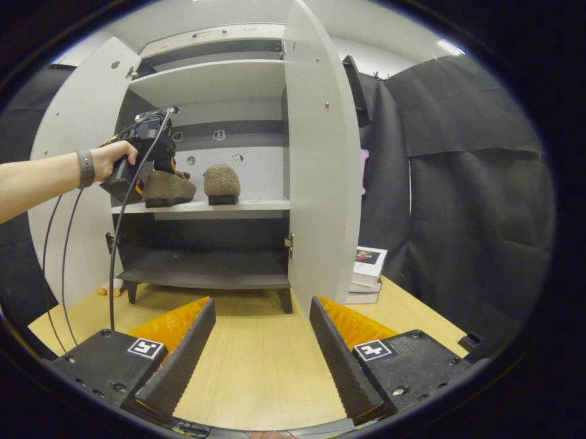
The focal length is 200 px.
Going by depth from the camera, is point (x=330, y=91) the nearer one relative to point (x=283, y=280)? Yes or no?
Yes
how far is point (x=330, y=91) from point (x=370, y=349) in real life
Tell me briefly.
It's about 214 mm.
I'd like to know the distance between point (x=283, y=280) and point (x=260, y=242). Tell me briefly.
My estimate is 235 mm.
